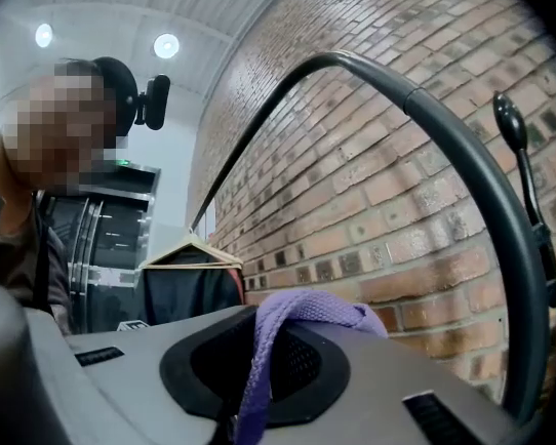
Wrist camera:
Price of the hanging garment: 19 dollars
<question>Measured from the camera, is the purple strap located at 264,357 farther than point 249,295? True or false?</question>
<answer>False.</answer>
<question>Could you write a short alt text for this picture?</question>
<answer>A low, wide-angle view looks up past a grey surface and a curved dark tube toward a tall brick wall, with a person at the left whose face is blurred out.</answer>
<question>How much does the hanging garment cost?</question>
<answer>The hanging garment costs 19 dollars.</answer>
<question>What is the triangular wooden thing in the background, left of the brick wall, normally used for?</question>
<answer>Hanging up clothes</answer>
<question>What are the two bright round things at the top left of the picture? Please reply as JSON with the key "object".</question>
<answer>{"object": "ceiling lights"}</answer>
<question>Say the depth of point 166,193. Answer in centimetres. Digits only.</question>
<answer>224.7</answer>
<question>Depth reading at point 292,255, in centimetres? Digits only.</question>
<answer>45.9</answer>
